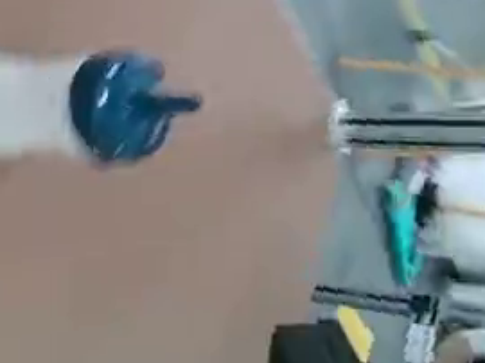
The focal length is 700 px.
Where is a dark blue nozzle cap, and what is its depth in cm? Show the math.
Location: (119, 112)
Edge pixels: (82, 62), (162, 142)
Apparent size = √((162 - 82)² + (142 - 62)²) = 113 px
Real size ≈ 6.0 cm
Distance from the camera = focal length × real size / apparent size = 700 × 6.0 / 113 = 37.2 cm
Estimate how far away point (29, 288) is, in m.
0.513
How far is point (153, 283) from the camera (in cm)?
63.2
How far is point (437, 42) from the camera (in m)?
3.494
